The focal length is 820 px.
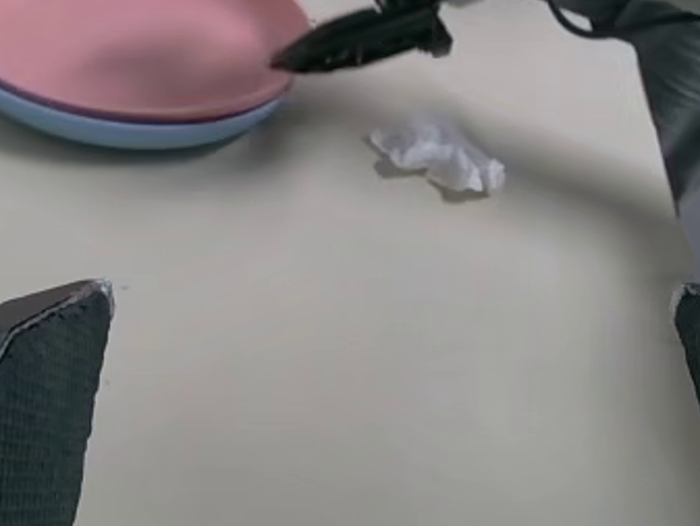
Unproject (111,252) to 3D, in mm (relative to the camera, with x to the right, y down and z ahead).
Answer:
(-97, -4, 329)

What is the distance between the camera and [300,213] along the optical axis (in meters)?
0.38

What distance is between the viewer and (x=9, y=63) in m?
0.40

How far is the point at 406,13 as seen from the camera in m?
0.38

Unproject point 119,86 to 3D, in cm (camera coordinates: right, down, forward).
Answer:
(-11.8, -9.1, 41.3)

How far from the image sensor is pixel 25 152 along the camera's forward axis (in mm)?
365

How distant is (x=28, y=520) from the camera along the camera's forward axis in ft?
0.25

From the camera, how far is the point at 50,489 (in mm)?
81

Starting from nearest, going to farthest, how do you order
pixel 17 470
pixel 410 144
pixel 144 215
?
pixel 17 470 < pixel 144 215 < pixel 410 144

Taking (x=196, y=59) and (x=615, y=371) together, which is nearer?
(x=615, y=371)

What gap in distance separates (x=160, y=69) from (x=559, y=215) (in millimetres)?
228

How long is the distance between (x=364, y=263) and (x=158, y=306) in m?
0.10

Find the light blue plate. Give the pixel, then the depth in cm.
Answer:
(96,127), 35.9 cm

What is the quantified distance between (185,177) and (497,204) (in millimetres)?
162

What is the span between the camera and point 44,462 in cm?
8.0

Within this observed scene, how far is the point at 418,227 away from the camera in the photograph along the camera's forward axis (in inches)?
15.69

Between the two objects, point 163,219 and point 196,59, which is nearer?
point 163,219

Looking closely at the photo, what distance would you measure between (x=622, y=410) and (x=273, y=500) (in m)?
0.15
